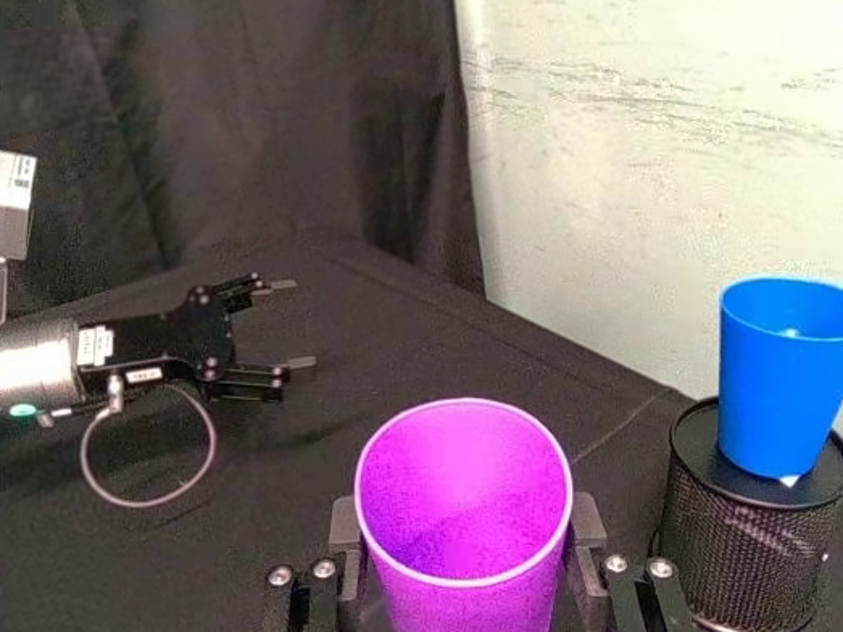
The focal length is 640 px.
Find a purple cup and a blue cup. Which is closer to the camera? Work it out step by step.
Purple cup: at (463, 484), depth ≈ 17.2 cm
Blue cup: at (776, 415), depth ≈ 28.2 cm
Comparison: 17.2 < 28.2
Answer: purple cup
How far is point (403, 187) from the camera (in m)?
0.981
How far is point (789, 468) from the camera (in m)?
0.297
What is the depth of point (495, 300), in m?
1.152
